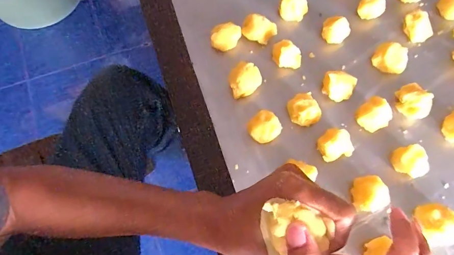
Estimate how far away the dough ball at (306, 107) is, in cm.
33.9
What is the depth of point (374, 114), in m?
0.322
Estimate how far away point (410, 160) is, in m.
0.307
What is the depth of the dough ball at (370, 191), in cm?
30.8
